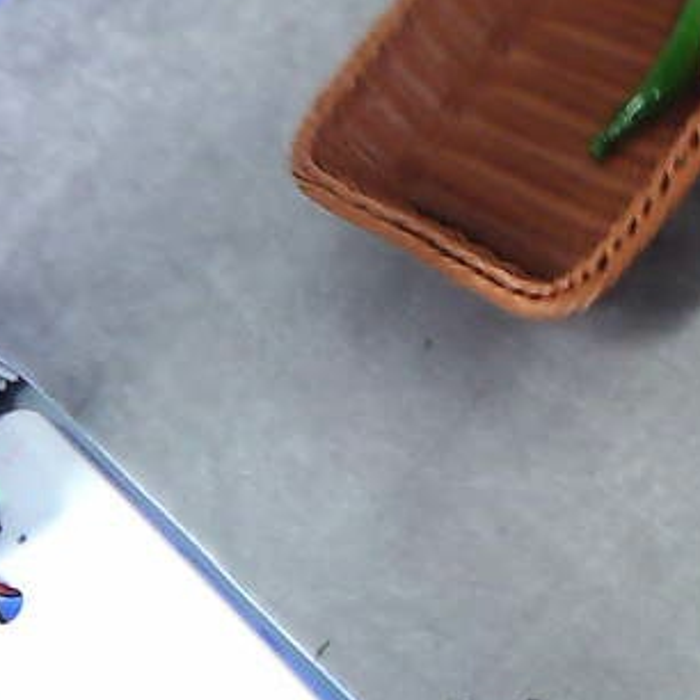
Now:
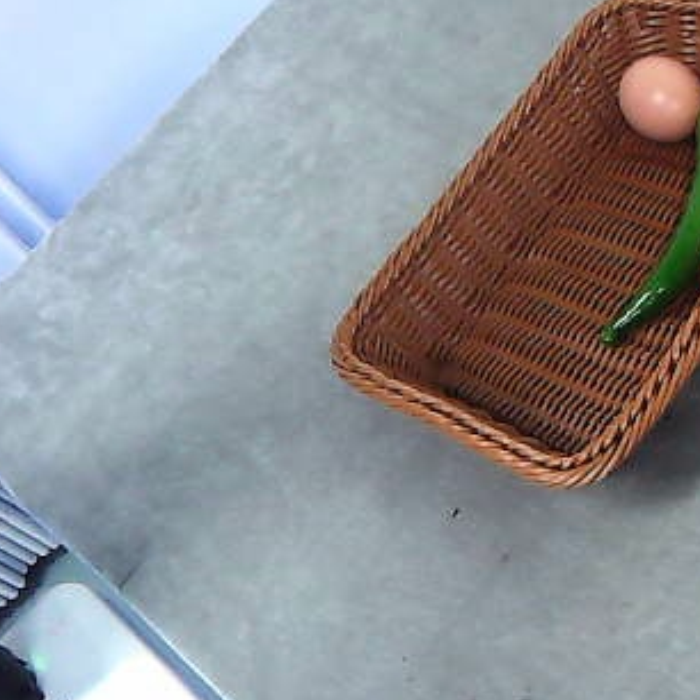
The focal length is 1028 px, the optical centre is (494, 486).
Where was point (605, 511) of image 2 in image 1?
[586, 345]
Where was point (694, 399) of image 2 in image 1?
[687, 220]
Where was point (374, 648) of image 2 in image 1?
[340, 486]
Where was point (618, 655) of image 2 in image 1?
[595, 498]
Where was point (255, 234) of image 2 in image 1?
[208, 25]
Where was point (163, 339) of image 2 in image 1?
[111, 145]
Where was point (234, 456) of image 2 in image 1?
[190, 277]
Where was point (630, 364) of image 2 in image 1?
[619, 180]
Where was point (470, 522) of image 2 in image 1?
[442, 355]
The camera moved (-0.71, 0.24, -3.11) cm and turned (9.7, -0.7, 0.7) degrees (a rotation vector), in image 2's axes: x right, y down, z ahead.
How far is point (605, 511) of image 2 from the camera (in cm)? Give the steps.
Match in image 1: (586, 345)
Lens distortion: small
Corrected for the turn = (586, 345) rotated by (-9.7, 0.7, -0.7) degrees = (597, 519)
Shift in x = 597 - 605 = -8 px, too small to triangulate
Estimated depth ≈ 51.7 cm
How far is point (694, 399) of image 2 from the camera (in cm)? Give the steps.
Match in image 1: (687, 220)
Lens distortion: small
Corrected for the turn = (687, 220) rotated by (-9.7, 0.7, -0.7) degrees = (692, 397)
Shift in x = 692 - 694 = -2 px, too small to triangulate
Estimated depth ≈ 52.8 cm
